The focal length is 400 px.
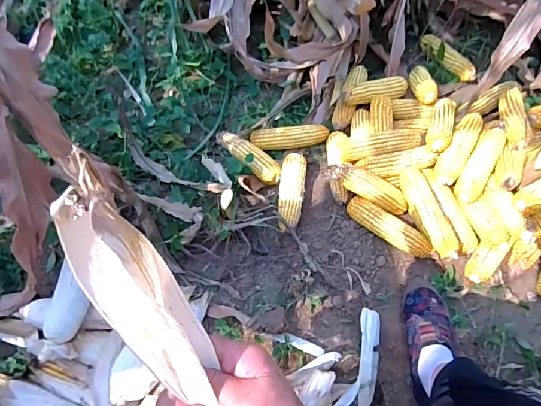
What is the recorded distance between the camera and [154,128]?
3.154 feet

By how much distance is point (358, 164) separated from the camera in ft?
2.83

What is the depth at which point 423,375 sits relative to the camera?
2.152ft

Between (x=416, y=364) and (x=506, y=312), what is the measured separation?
0.23 metres

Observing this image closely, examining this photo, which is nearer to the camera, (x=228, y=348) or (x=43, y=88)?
(x=228, y=348)

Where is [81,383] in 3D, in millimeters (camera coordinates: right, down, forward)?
(-320, 307, 676)

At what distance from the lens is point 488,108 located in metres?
0.97

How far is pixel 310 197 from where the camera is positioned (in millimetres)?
896

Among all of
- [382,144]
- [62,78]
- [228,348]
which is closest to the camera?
[228,348]

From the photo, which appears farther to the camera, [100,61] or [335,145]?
[100,61]

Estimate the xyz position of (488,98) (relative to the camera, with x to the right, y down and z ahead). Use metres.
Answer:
(0.541, -0.259, 0.982)

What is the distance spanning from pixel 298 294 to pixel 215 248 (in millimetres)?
193

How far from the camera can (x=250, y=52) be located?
3.585 feet

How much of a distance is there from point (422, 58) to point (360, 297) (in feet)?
2.16

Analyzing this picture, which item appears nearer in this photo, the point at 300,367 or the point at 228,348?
the point at 228,348

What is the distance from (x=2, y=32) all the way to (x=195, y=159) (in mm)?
481

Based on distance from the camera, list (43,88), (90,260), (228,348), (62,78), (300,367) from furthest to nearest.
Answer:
(62,78) → (300,367) → (43,88) → (228,348) → (90,260)

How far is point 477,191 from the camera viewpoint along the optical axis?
0.79 meters

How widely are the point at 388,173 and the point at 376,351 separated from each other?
37.3 cm

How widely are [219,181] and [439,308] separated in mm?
496

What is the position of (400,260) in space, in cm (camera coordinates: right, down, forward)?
(27.5, 12.2, 82.8)

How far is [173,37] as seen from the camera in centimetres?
99.9

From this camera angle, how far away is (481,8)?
1.06m
